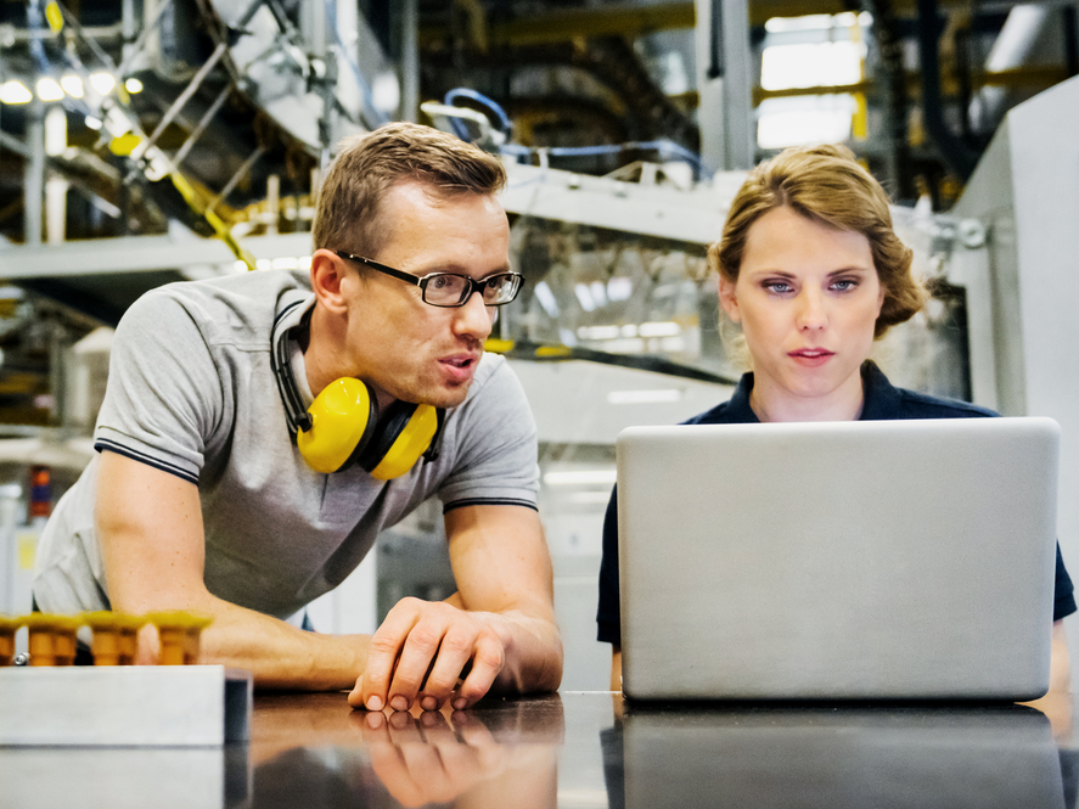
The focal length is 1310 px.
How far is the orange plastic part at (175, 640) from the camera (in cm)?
74.0
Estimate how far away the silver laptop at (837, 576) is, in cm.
99.7
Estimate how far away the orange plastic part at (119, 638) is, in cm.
72.3
